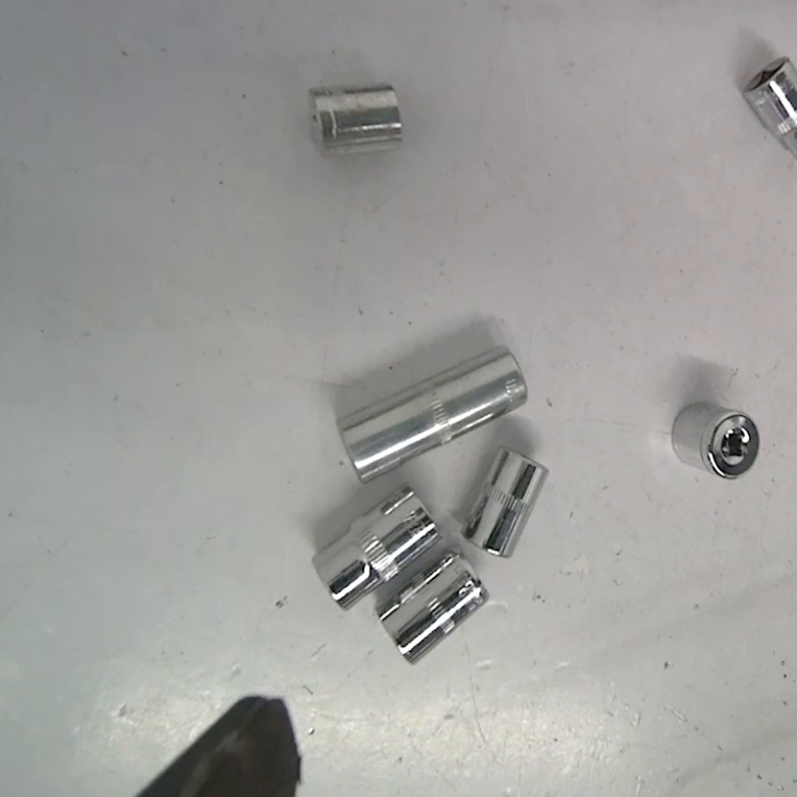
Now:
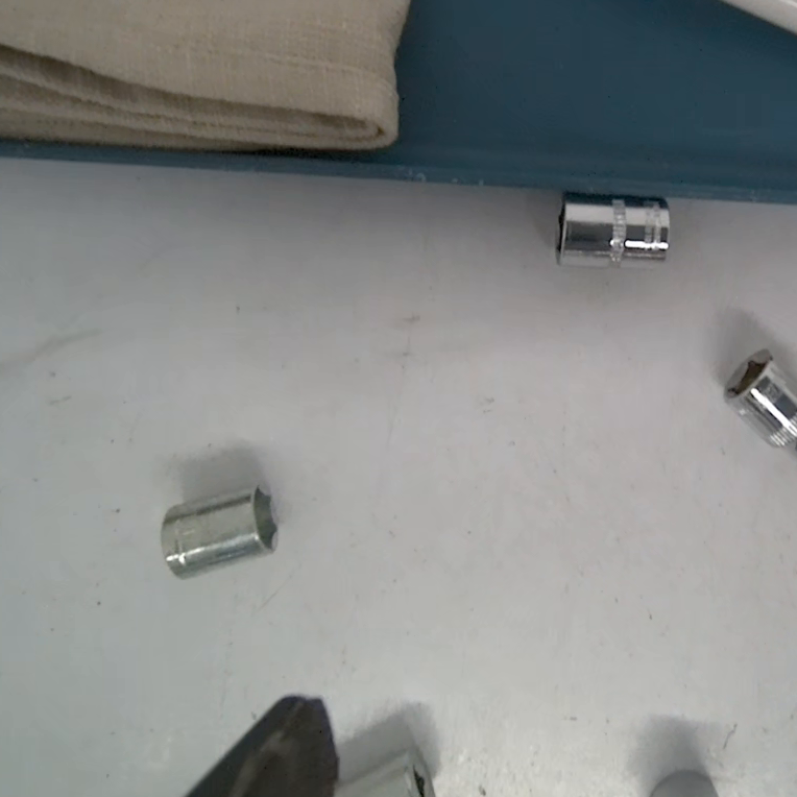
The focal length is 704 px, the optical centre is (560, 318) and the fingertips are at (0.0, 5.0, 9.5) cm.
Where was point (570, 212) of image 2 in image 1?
out of view
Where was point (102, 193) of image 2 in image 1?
out of view
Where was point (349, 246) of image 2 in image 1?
out of view
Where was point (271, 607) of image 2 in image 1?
[381, 214]
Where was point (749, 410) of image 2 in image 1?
[765, 100]
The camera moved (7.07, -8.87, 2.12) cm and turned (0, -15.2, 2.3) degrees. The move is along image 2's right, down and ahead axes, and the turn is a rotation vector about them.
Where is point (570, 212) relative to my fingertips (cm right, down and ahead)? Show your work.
In image 1: out of view, so can't triangulate
Depth by eye ≈ 16.3 cm
Right of the camera ≈ 0.2 cm
Down from the camera ≈ -2.3 cm
From the fingertips = (right, down, depth) − fingertips = (0.2, -2.3, 16.3) − (0.0, 5.0, 9.5) = (0.2, -7.3, 6.8) cm
Would closing now pinch that exact spot? no
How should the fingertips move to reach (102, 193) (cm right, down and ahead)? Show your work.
In image 1: out of view, so can't triangulate
Depth by eye ≈ 15.8 cm
Right of the camera ≈ -10.3 cm
Down from the camera ≈ -2.6 cm
From the fingertips = (right, down, depth) − fingertips = (-10.3, -2.6, 15.8) − (0.0, 5.0, 9.5) = (-10.3, -7.6, 6.3) cm
Would closing now pinch that exact spot? no
